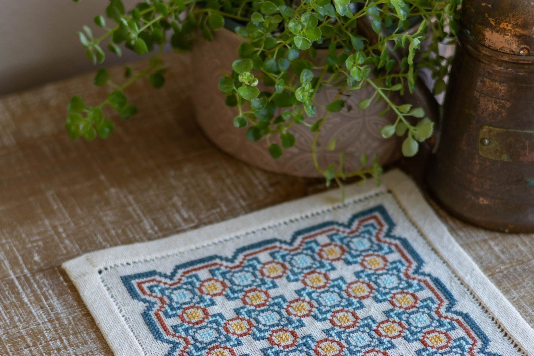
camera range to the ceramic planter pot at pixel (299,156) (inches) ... 26
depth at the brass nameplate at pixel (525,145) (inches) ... 23
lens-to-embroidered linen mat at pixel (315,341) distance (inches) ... 23
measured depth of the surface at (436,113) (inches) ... 25
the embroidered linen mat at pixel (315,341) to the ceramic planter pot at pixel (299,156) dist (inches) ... 5
